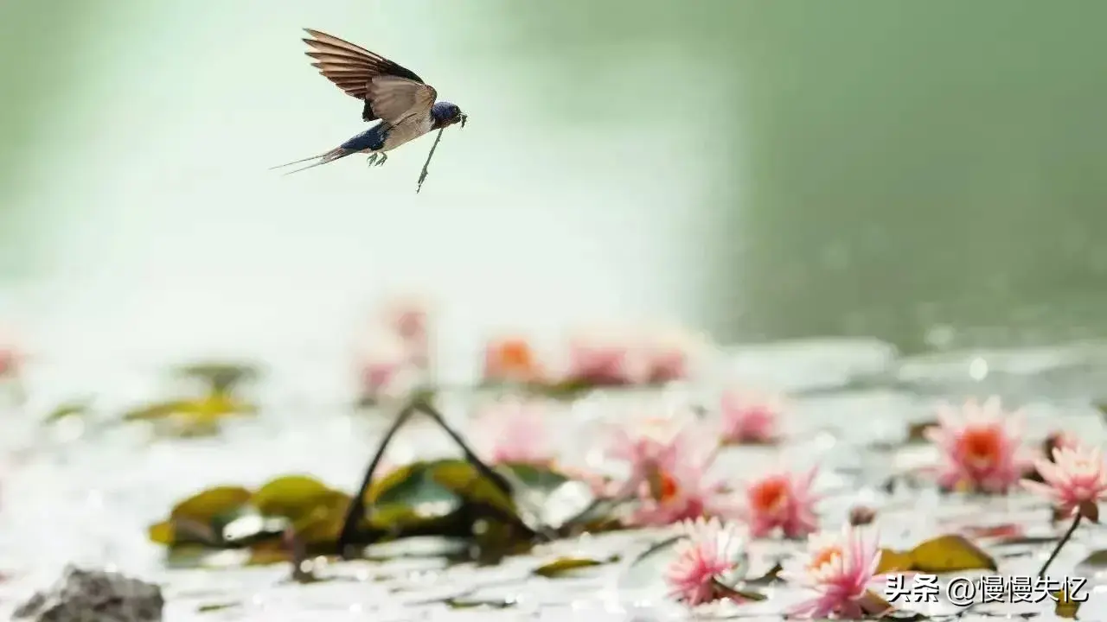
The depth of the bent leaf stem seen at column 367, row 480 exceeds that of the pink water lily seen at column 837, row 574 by 0.39 m.
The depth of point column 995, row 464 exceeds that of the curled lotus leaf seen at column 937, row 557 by 0.40 m.
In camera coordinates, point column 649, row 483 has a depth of 2.28 m.
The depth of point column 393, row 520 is 2.31 m.
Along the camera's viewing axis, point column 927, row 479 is 2.49 m out.
